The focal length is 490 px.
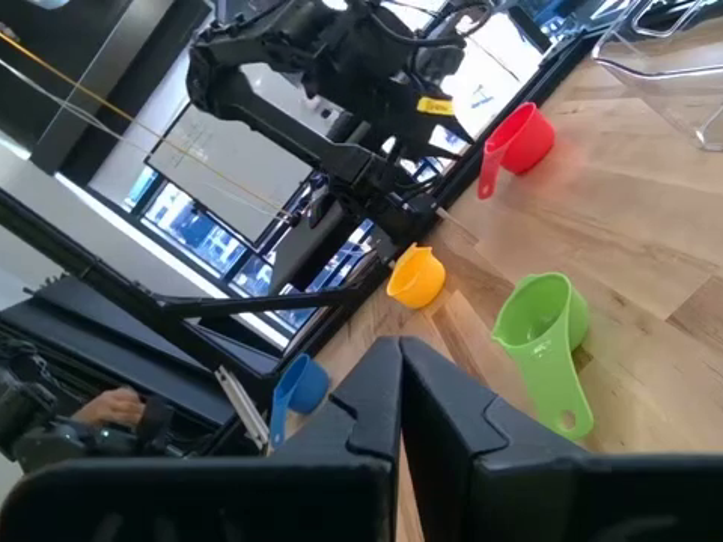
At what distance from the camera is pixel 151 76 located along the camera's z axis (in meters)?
3.250

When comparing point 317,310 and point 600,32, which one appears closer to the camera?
point 600,32

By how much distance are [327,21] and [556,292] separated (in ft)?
1.237

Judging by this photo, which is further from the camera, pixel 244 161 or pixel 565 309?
pixel 244 161

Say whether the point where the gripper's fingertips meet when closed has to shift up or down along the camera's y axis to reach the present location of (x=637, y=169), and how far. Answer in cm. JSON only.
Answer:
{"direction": "up", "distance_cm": 10.6}

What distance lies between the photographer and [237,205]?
3005 mm

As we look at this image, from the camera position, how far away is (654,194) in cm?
38.5

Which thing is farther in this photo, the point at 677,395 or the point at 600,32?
the point at 600,32

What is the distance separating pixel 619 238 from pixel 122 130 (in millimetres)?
3587

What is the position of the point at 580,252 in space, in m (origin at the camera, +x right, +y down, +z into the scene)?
(0.184, -0.016, 0.414)

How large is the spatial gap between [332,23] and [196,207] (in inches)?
115.44

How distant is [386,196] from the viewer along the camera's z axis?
2.432 ft

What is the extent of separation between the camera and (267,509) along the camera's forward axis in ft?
0.117

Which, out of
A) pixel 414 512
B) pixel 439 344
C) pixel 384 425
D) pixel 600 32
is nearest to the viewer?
pixel 384 425

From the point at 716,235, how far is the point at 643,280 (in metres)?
0.050

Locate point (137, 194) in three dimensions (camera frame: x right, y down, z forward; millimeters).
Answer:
(-1522, -518, 3321)

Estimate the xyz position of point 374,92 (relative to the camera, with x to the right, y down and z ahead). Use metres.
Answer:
(0.014, -0.196, 0.541)

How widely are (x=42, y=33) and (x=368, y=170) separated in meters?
3.483

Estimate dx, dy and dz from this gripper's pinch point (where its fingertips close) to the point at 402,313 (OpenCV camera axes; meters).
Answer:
(0.043, 0.036, 0.519)

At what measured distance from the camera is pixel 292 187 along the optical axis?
300.0 centimetres

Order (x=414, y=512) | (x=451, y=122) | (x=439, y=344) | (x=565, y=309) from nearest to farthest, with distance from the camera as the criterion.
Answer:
(x=565, y=309) → (x=414, y=512) → (x=439, y=344) → (x=451, y=122)

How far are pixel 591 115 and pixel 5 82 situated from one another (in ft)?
12.710

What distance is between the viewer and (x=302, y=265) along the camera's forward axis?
1.139m

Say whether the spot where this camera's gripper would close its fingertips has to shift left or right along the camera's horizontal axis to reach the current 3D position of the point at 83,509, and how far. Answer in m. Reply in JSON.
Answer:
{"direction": "left", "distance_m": 0.030}

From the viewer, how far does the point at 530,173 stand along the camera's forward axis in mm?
588

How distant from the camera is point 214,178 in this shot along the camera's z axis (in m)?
2.947

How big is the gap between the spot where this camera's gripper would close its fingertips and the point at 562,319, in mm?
245
